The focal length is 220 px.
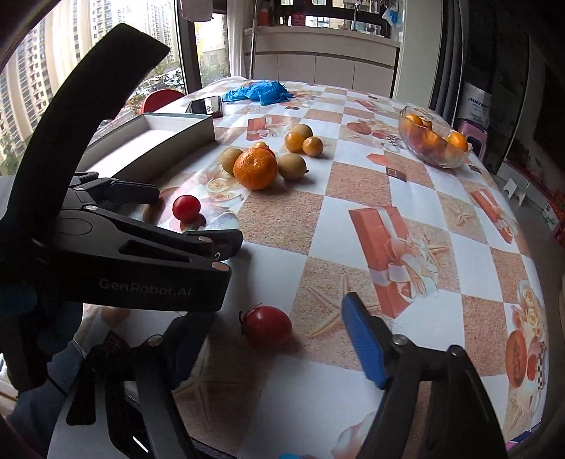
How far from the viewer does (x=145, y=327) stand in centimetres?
10.9

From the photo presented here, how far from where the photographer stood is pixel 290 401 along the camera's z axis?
86mm

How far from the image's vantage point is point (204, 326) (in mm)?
90

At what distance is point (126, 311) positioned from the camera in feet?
0.374

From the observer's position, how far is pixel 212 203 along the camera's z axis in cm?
18.0

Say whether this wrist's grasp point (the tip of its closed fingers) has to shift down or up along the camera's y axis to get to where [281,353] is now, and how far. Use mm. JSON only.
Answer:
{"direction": "down", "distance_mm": 22}

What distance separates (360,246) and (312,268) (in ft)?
0.134

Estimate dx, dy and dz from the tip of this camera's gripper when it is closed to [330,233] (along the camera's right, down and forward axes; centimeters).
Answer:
(3.8, -4.2, 2.7)

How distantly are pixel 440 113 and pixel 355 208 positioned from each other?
5.282 feet

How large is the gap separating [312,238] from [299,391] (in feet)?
0.331

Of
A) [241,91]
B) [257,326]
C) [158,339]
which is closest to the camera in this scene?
[158,339]

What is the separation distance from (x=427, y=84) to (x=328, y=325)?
5.441 feet

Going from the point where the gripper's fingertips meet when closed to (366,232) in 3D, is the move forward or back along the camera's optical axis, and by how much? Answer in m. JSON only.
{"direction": "forward", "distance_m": 0.028}

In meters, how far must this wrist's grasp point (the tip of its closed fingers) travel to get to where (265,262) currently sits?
0.027

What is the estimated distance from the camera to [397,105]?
0.446m

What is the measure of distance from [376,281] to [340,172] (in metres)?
0.124

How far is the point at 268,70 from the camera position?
1295 millimetres

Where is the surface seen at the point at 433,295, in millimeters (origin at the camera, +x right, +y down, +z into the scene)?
(110, 38, 121)

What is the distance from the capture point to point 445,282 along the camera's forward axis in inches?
4.96

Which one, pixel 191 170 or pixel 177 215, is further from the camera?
pixel 191 170

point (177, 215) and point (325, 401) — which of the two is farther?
point (177, 215)

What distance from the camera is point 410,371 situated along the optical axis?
55 millimetres

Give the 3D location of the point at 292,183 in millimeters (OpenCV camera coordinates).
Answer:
(14, -54, 195)

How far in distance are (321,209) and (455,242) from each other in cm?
13.3

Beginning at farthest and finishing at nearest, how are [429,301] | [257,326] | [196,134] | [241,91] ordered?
[241,91] > [196,134] > [429,301] > [257,326]

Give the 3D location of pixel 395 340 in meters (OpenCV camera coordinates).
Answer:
(0.048, 0.040, 0.071)

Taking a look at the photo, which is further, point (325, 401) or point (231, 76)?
point (231, 76)
